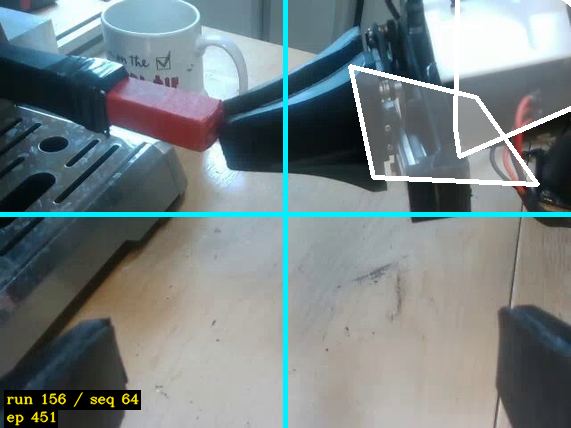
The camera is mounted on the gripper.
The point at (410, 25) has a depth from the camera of 21.6 cm.
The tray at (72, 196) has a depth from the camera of 33.8 cm.
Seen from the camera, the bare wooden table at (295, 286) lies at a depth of 37.2 cm.
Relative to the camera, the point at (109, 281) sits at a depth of 36.2 cm.
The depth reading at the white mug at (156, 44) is 43.2 cm.
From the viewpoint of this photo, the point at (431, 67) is 20.2 cm away.
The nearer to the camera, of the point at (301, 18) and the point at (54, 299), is the point at (54, 299).
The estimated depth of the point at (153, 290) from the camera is 36.0 cm.
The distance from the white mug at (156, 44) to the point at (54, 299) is 22.5 cm.
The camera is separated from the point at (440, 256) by 40.4 cm.
